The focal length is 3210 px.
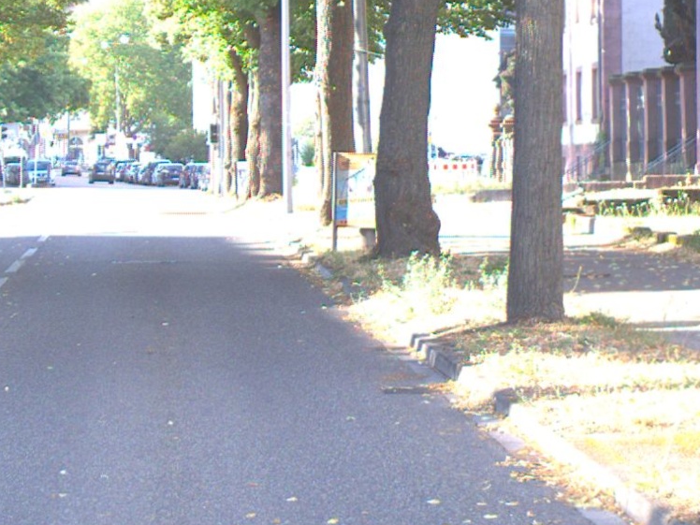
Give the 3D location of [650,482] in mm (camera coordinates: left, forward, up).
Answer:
(-1287, 13853, -937)

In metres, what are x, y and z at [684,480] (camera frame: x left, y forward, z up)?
(-1.36, 13.17, -0.88)

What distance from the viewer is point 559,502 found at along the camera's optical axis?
45.8 feet

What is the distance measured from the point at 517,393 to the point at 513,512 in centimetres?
499

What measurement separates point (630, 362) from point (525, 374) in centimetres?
69

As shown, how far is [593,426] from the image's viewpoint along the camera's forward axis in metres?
16.0

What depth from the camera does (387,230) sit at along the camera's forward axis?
38.7 metres

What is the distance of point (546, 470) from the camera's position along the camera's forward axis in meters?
15.4

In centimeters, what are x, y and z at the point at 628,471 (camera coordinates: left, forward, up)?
(-123, 1430, -92)

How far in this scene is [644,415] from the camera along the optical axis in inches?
644

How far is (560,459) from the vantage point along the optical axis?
51.7ft

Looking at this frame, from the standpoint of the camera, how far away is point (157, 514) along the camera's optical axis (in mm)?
13218

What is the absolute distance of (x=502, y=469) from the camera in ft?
50.5

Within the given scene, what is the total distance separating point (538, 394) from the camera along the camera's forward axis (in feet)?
60.2
